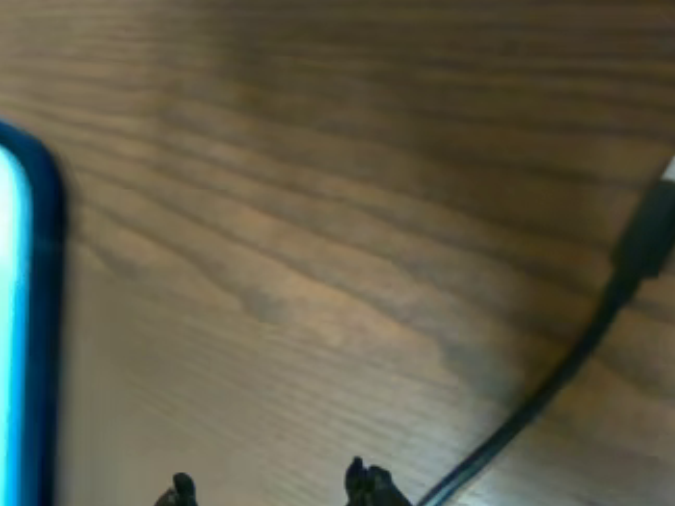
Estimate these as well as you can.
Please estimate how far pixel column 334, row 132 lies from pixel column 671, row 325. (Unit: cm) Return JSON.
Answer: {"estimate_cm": 11.6}
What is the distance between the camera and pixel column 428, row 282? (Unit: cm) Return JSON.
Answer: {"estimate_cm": 20.4}
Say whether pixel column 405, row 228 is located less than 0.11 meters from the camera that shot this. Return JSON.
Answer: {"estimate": false}
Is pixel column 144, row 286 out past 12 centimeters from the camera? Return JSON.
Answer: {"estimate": true}
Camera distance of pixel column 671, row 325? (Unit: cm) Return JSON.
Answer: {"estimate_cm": 16.7}
